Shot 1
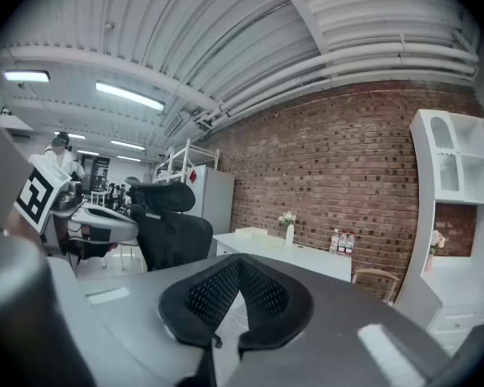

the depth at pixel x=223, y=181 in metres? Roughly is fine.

Looking through the camera, pixel x=223, y=181 is about 1.8 metres away.

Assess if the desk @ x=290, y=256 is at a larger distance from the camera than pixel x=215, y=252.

No.

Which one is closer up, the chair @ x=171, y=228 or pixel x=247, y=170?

Of the chair @ x=171, y=228 and pixel x=247, y=170, the camera is closer to the chair @ x=171, y=228.

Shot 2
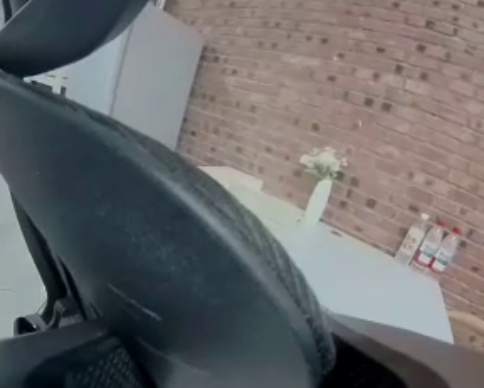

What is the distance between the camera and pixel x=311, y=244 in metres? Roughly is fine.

In camera coordinates, pixel x=311, y=244 has a depth of 0.9 metres.

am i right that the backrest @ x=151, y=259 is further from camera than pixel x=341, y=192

No.

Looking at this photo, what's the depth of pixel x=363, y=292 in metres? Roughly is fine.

Relative to the camera, pixel x=363, y=292 sits at a depth of 0.7 metres.

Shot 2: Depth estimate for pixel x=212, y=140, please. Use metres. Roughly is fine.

The distance from the camera to pixel x=212, y=140 is 1.5 metres.

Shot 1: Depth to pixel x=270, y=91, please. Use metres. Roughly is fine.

The camera depth at pixel x=270, y=91 is 1.3 metres.

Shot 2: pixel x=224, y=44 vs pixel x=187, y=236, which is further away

Of pixel x=224, y=44 and pixel x=187, y=236, the more remote from the camera is pixel x=224, y=44.

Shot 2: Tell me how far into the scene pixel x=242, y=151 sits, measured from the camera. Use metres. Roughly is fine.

The estimated depth of pixel x=242, y=151 from the camera is 1.4 metres.

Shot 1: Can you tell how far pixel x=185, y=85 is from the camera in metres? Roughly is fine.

The camera sees pixel x=185, y=85 at a depth of 1.6 metres.

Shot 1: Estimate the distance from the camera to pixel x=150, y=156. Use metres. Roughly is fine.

The estimated depth of pixel x=150, y=156 from the camera is 4.7 metres.

